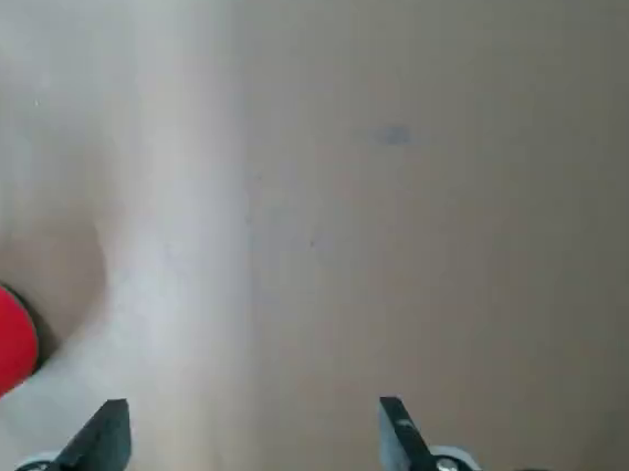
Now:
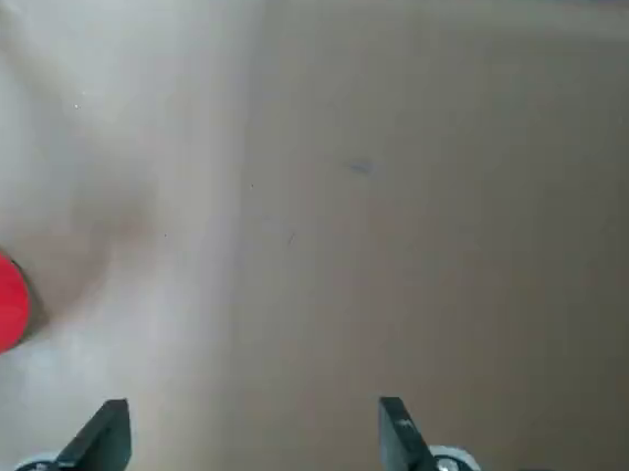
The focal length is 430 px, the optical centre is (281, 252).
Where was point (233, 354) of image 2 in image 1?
[259, 370]
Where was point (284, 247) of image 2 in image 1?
[303, 246]
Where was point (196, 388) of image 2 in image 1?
[223, 406]
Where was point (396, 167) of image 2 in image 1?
[440, 130]
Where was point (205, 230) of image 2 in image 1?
[206, 235]
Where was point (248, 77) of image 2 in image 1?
[231, 32]
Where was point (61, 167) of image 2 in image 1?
[32, 177]
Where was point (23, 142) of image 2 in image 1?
out of view
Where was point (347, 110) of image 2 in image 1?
[368, 58]
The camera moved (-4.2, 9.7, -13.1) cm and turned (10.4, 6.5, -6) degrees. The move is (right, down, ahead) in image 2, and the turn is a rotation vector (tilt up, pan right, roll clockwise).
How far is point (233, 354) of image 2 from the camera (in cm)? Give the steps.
Same point in image 1: (259, 370)
Lens distortion: small
With the camera's turn undone = (259, 370) rotated by (-10.4, -6.5, 6) degrees = (189, 456)
Parallax in y = 456 − 354 = 102 px
Pixels from centre = 456 − 252 = 204 px
Depth = (focal length × move down − pixels from centre × move ahead) ÷ parallax = (430 × 9.7 − 204 × (-13.1)) ÷ 102 = (4171 − (-2672.4)) ÷ 102 = 6843.4 ÷ 102 = 67.1 cm
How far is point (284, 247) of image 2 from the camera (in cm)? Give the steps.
Same point in image 1: (303, 246)
Lens distortion: small
With the camera's turn undone = (303, 246) rotated by (-10.4, -6.5, 6) degrees = (250, 324)
Parallax in y = 324 − 247 = 77 px
Pixels from centre = 324 − 252 = 72 px
Depth = (focal length × move down − pixels from centre × move ahead) ÷ parallax = (430 × 9.7 − 72 × (-13.1)) ÷ 77 = (4171 − (-943.2)) ÷ 77 = 5114.2 ÷ 77 = 66.4 cm
